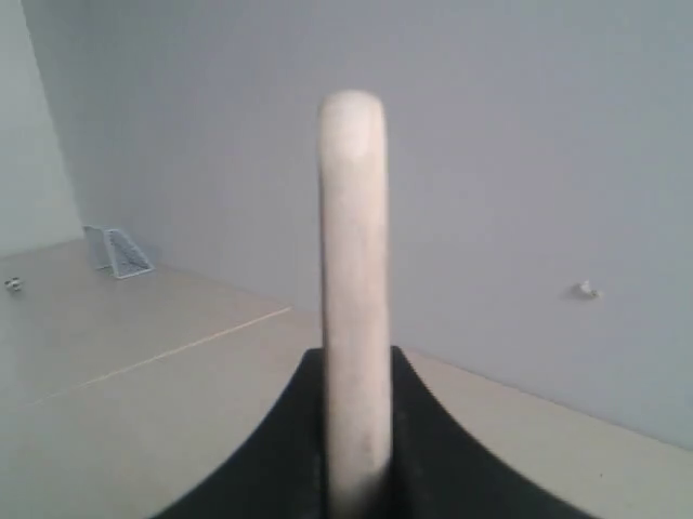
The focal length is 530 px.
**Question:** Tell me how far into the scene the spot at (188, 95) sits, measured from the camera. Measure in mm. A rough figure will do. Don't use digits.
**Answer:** One thousand eleven millimetres

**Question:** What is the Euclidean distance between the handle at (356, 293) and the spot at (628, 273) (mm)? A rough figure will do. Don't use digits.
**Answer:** Four hundred forty-one millimetres

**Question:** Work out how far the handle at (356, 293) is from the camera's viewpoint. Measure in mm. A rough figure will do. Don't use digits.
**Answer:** Seventy-nine millimetres

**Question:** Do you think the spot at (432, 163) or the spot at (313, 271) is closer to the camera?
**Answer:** The spot at (432, 163)

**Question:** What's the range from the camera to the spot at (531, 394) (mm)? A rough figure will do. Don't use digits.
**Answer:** Five hundred sixty millimetres

